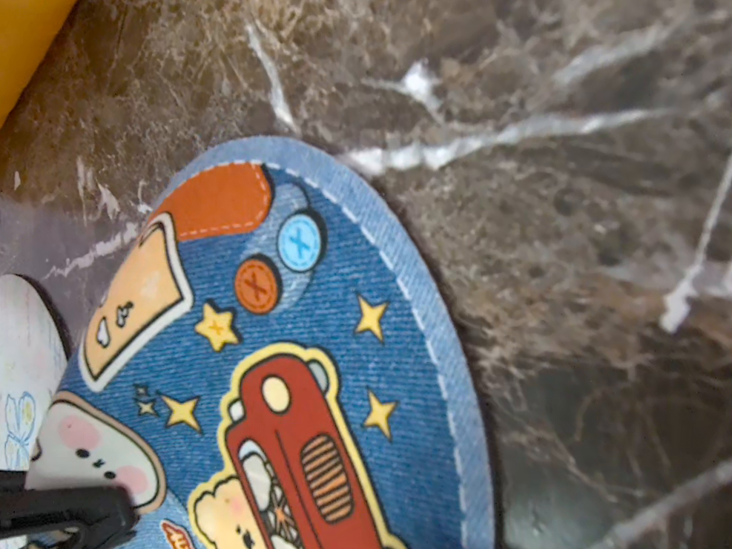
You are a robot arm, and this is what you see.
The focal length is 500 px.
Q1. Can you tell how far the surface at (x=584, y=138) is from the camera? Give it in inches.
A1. roughly 3.4 inches

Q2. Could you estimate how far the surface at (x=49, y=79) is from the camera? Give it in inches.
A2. roughly 9.8 inches

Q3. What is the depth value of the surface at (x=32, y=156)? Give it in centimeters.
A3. roughly 26.8 centimeters

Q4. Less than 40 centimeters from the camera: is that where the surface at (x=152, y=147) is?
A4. yes

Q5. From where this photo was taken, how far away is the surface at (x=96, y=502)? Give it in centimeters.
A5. roughly 16.1 centimeters

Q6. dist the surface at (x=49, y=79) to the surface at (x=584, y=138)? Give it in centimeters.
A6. roughly 25.2 centimeters

